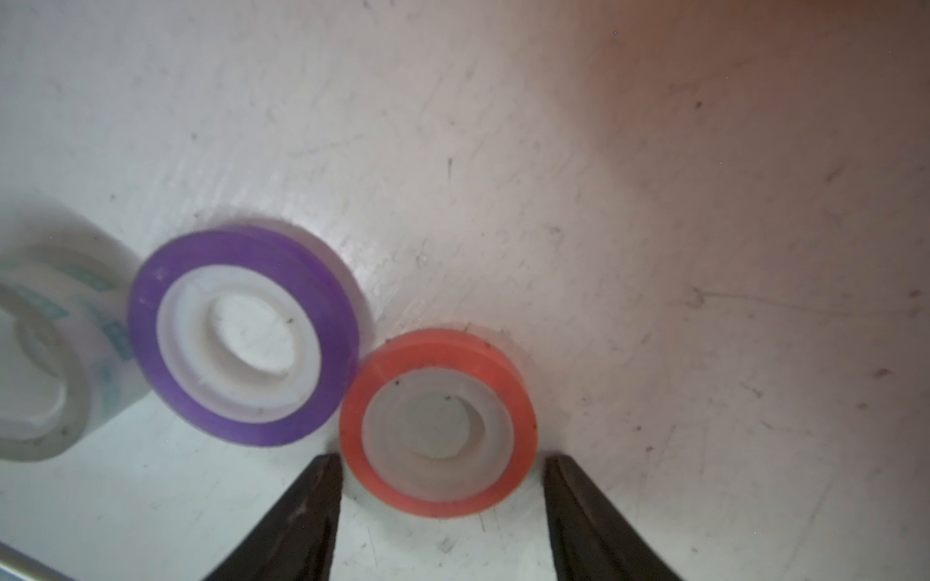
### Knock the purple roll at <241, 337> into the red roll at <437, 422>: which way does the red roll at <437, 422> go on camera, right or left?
right

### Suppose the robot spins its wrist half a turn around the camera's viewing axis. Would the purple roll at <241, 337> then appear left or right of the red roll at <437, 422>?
right

